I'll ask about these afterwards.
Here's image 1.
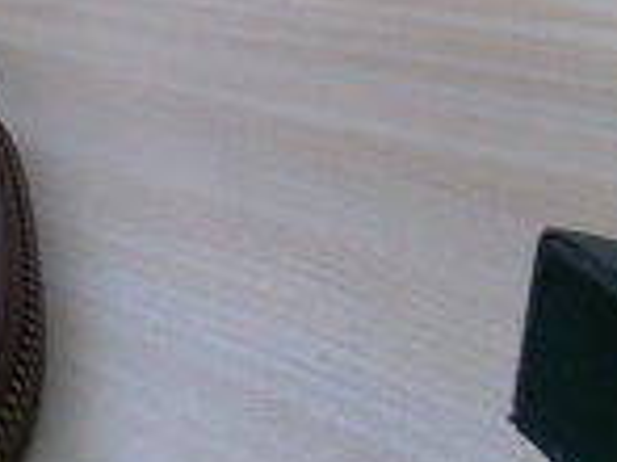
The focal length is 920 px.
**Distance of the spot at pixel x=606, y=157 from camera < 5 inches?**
No

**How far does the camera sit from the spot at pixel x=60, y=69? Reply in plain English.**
The depth of the spot at pixel x=60, y=69 is 7.5 inches.

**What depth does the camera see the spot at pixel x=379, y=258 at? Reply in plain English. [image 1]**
The z-distance from the camera to the spot at pixel x=379, y=258 is 6.5 inches.

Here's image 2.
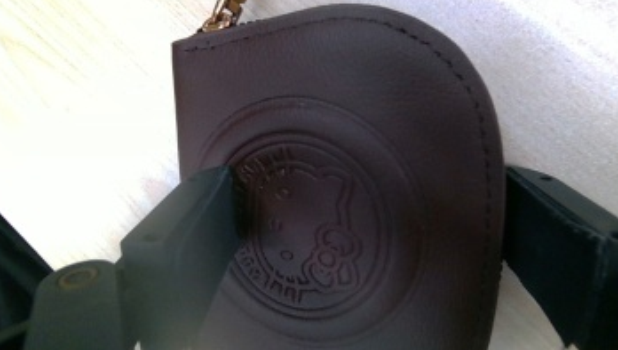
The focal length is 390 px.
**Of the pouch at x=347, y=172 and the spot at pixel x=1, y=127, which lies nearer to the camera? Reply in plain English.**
Looking at the pouch at x=347, y=172 and the spot at pixel x=1, y=127, the camera sits closer to the pouch at x=347, y=172.

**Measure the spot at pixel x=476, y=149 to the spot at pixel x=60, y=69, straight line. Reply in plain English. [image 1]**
Going straight from the spot at pixel x=476, y=149 to the spot at pixel x=60, y=69 covers 3.4 inches.

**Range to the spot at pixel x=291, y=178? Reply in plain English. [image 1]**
Relative to the camera, the spot at pixel x=291, y=178 sits at a depth of 6.8 inches.

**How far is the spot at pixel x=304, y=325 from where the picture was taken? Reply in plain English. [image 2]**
The camera sees the spot at pixel x=304, y=325 at a depth of 4.0 inches.

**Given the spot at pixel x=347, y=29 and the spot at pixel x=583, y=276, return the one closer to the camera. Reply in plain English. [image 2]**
Between the spot at pixel x=347, y=29 and the spot at pixel x=583, y=276, the one more in the foreground is the spot at pixel x=583, y=276.

